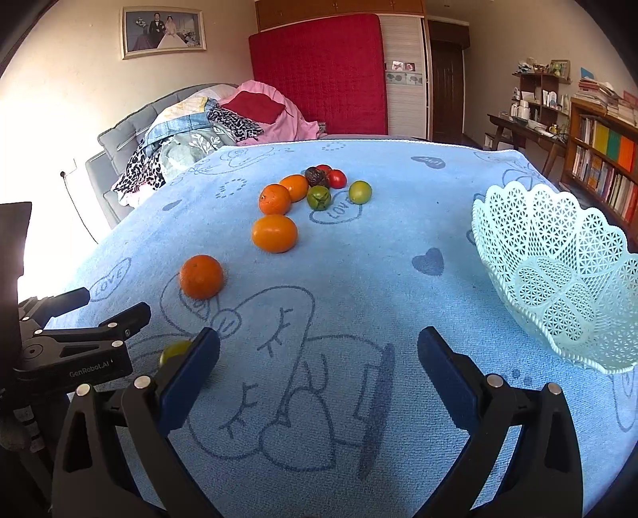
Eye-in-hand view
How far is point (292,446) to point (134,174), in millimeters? about 1679 mm
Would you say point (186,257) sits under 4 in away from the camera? no
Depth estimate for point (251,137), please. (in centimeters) about 121 cm
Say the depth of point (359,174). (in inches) about 14 in
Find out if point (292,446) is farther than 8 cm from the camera yes
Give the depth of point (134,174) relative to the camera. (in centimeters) about 116 cm
